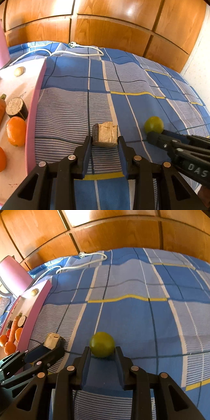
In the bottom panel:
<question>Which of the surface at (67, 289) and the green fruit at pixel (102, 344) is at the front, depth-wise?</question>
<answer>the green fruit at pixel (102, 344)</answer>
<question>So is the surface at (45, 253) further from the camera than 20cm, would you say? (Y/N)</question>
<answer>Y</answer>
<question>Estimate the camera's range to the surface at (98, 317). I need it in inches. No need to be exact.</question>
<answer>7in</answer>
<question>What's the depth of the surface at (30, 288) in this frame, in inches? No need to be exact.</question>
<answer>12in</answer>
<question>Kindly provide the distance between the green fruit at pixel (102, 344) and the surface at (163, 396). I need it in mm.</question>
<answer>86mm</answer>
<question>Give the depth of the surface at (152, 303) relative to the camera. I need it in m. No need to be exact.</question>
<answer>0.16m</answer>
